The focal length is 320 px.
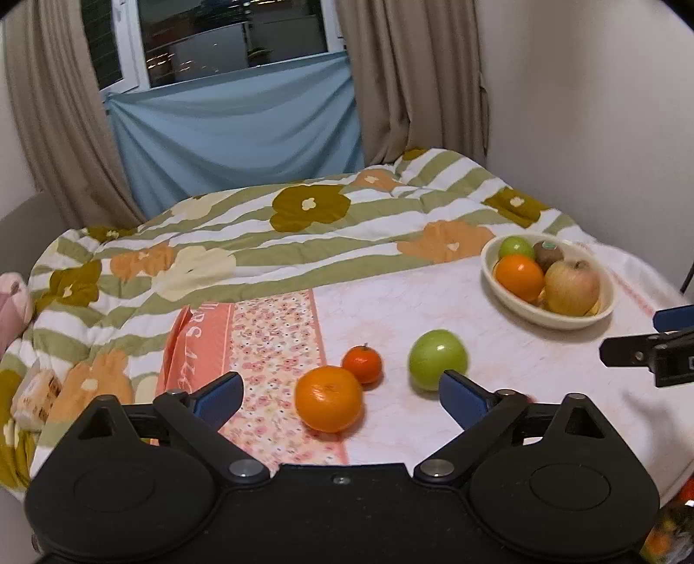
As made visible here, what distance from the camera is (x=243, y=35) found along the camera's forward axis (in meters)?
1.046

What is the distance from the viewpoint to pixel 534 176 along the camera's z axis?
1132 millimetres

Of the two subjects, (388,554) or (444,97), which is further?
(444,97)

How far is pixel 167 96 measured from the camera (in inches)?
42.72

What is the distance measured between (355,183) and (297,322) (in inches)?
36.51

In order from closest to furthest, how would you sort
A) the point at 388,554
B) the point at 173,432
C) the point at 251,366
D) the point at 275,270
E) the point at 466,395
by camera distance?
the point at 388,554 → the point at 173,432 → the point at 466,395 → the point at 251,366 → the point at 275,270

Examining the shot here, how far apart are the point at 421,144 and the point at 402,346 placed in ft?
3.906

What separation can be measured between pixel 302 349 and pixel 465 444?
289mm

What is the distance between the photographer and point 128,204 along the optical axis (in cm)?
121.2

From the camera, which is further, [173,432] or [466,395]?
[466,395]

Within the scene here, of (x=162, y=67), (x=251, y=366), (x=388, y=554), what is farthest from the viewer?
(x=162, y=67)

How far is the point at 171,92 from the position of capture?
3.546ft

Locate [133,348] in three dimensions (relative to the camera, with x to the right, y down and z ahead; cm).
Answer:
(-50.6, 11.1, 66.5)

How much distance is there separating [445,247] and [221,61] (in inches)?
50.68

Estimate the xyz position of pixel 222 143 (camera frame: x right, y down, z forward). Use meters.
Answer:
(-0.551, -0.734, 1.295)

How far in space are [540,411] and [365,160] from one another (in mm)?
1476

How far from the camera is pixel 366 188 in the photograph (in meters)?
0.977

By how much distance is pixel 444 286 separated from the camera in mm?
403

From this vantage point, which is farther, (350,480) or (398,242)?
(398,242)

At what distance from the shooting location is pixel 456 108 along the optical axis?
49.77 inches

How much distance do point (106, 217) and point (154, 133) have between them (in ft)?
1.465

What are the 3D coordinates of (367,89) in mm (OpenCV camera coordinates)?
(103, -878, 1128)

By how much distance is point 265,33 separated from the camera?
3.495ft
